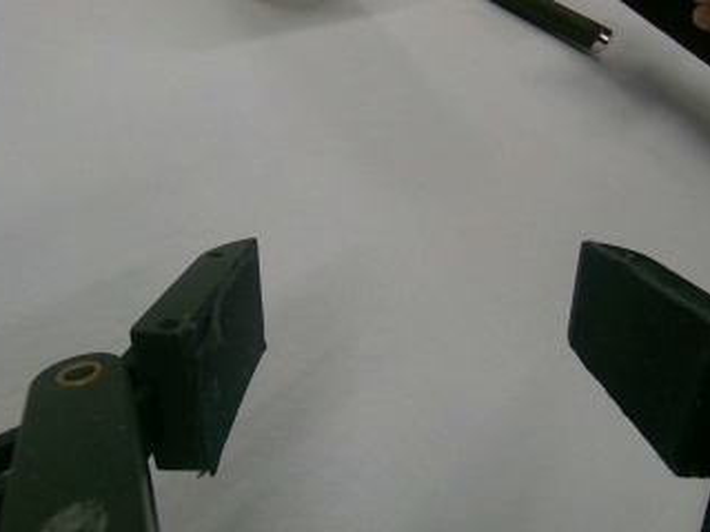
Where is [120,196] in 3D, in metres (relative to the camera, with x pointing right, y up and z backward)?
(-0.082, 0.025, -0.170)

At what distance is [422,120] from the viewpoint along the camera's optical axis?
0.838 feet

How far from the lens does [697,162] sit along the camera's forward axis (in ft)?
1.100

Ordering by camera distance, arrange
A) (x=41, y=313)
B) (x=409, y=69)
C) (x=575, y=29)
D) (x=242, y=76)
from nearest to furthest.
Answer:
(x=41, y=313), (x=242, y=76), (x=409, y=69), (x=575, y=29)

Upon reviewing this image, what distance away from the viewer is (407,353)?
6.81 inches

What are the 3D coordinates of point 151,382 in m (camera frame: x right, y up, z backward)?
(-0.029, -0.017, -0.070)

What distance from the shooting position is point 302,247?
0.603 feet

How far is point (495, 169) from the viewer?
0.830ft

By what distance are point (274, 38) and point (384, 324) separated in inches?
6.62

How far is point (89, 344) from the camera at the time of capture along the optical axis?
140 millimetres

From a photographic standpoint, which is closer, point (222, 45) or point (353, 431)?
point (353, 431)

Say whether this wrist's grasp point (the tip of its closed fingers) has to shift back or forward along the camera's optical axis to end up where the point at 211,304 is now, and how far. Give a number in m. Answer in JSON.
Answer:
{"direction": "back", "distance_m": 0.034}

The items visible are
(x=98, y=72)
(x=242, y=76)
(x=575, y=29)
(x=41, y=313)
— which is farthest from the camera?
(x=575, y=29)

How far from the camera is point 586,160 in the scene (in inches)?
11.37

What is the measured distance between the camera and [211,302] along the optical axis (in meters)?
0.078

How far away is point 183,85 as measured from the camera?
0.210m

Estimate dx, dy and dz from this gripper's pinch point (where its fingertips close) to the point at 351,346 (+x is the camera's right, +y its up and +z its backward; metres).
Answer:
(-0.014, -0.022, -0.055)

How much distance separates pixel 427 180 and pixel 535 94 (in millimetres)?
141

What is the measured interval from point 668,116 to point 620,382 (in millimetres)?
362

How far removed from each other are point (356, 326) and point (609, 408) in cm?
10.9

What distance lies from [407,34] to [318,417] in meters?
0.250

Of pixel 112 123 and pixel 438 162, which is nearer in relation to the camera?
pixel 112 123

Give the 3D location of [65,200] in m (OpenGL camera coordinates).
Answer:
(-0.097, 0.022, -0.163)

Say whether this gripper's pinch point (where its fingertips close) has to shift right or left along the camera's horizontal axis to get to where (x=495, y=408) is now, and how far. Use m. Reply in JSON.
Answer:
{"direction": "right", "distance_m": 0.038}

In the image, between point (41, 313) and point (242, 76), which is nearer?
point (41, 313)

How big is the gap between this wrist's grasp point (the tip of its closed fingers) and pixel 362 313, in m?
0.066

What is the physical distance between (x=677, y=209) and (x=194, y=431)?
0.322 metres
